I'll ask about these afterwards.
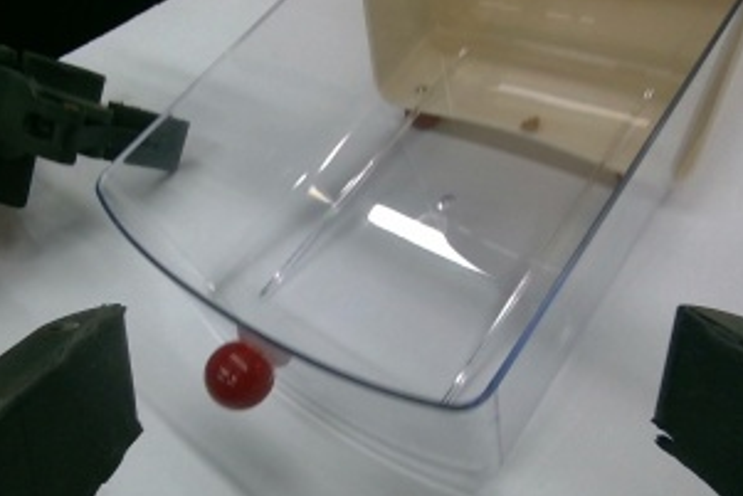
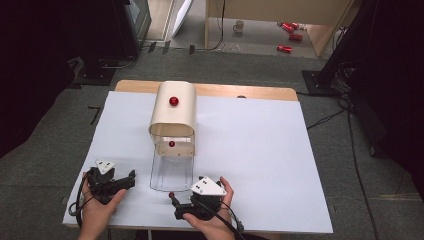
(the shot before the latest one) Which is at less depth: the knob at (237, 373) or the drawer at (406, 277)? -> knob
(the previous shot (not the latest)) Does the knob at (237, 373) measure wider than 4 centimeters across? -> no
